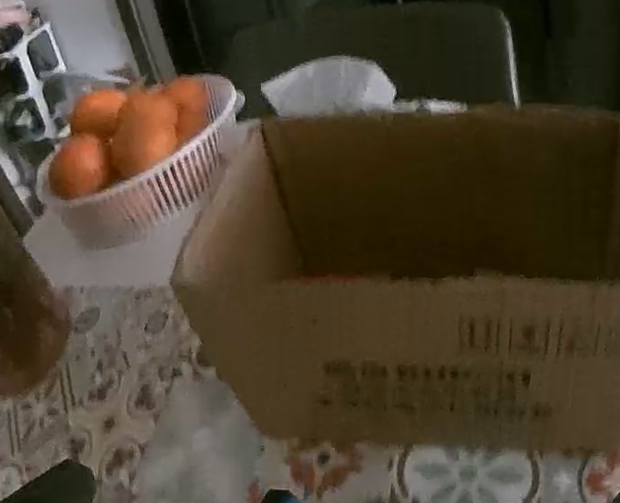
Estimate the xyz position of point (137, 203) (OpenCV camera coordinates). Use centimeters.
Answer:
(-17.9, -5.3, 54.7)

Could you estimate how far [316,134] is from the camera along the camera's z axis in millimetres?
352

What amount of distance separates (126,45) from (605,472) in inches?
70.64

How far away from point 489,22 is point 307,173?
0.355 meters

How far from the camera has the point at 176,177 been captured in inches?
21.78

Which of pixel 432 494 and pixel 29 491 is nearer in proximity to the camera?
pixel 29 491

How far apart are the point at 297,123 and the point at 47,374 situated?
32.7 centimetres

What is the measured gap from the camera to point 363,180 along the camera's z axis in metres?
0.365

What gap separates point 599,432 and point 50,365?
18.13 inches

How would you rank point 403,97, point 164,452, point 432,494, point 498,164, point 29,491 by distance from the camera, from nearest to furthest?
point 29,491
point 432,494
point 498,164
point 164,452
point 403,97

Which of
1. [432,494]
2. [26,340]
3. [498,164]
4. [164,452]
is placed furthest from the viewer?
[26,340]

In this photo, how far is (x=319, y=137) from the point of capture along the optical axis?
1.159ft

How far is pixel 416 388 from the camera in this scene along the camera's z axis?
0.269 meters

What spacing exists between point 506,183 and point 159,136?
34.2cm

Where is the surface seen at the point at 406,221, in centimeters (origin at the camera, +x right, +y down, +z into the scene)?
(6.6, -2.1, 37.8)

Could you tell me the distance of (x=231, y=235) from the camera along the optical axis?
321 mm

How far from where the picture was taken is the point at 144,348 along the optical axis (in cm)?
45.6

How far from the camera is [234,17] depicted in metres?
1.634

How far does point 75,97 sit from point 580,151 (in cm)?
171.1

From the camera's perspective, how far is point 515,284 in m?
0.204

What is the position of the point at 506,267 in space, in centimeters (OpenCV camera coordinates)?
(14.1, 1.0, 37.9)

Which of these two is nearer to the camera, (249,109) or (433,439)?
(433,439)
